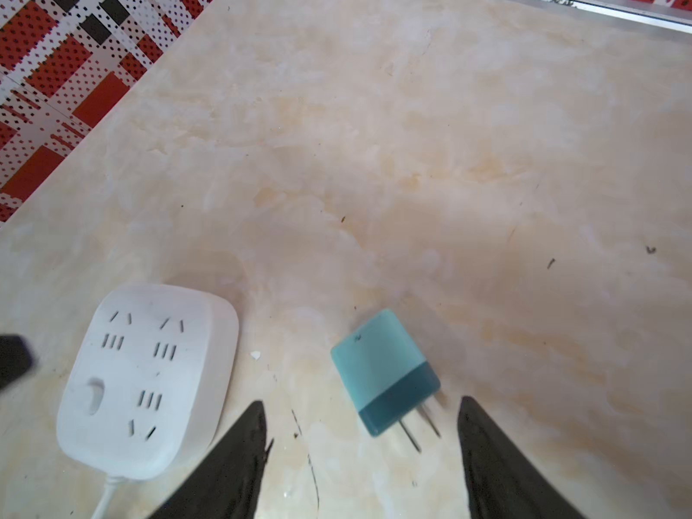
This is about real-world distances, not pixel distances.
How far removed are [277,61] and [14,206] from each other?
36.8 cm

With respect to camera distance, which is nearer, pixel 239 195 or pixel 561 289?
pixel 561 289

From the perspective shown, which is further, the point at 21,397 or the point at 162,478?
the point at 21,397

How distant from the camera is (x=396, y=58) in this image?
237 millimetres

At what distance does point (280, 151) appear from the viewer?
0.24 meters

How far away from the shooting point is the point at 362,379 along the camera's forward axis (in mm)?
144

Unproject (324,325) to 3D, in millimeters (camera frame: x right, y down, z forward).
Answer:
(-13, 39, 186)

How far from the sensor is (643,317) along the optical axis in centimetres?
13.8

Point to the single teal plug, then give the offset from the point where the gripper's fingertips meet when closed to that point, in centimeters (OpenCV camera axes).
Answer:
(380, 368), offset (1.4, 0.1, 4.8)

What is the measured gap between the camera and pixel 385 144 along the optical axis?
0.704ft

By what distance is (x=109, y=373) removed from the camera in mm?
184

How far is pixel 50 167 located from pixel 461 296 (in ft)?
1.63

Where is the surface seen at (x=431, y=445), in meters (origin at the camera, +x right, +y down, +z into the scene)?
(0.045, 0.090, 0.150)

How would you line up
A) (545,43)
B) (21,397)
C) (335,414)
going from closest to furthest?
(335,414) → (545,43) → (21,397)

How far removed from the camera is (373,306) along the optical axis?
18.1 centimetres

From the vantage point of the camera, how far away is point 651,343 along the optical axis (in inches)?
5.29

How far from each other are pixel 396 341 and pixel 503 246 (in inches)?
3.33

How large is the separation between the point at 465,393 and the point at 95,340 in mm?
229
